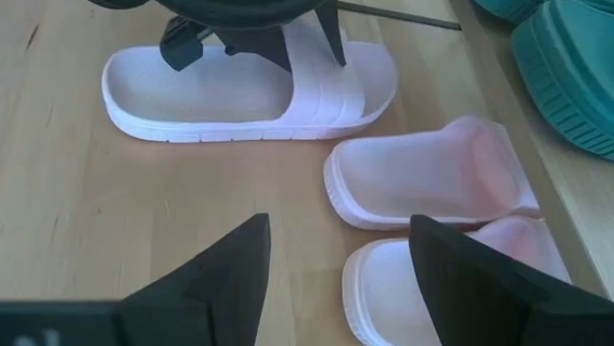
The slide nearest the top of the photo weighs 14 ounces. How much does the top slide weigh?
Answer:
The top slide weighs 14 ounces.
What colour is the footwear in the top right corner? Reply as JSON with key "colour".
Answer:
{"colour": "teal"}
I want the one farther from the camera, the spot at pixel <600, 277> or the slide at <247, 92>.
Answer:
The slide at <247, 92>
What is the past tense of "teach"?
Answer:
Taught
Range to the spot at pixel <509, 222>? Round it.
Answer:
29 cm
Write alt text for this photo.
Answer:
Pale slides and teal footwear on light wood, seen from a black gripper's camera.
Can you see whether the spot at pixel <345, 47> or the spot at pixel <119, 118> is farther from the camera?
Answer:
The spot at pixel <345, 47>
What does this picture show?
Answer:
A black gripper reaches over pale slide sandals on a light wooden surface, with teal footwear at the top right.
